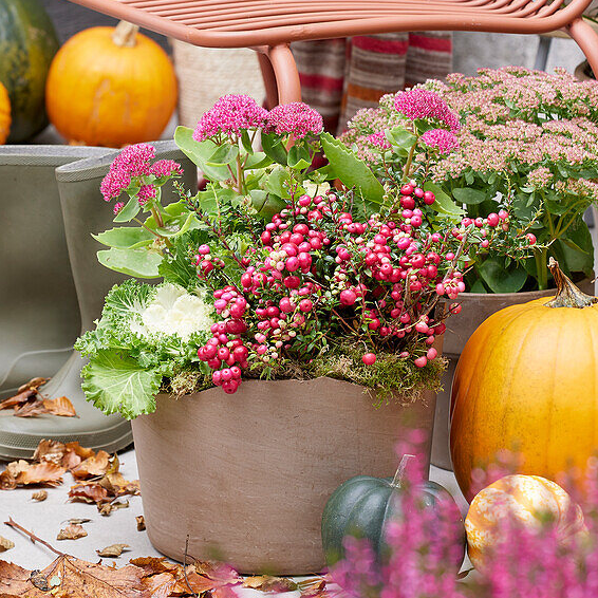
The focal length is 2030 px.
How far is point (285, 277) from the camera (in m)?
1.89
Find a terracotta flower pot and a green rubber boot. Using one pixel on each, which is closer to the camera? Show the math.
Terracotta flower pot: pixel (262, 466), depth: about 189.8 cm
Green rubber boot: pixel (90, 299), depth: about 219.8 cm
Comparison: 189.8 < 219.8
Closer: terracotta flower pot
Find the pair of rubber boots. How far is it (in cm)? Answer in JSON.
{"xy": [18, 300], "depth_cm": 232.0}
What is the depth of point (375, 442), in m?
1.91
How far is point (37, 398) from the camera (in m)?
2.26
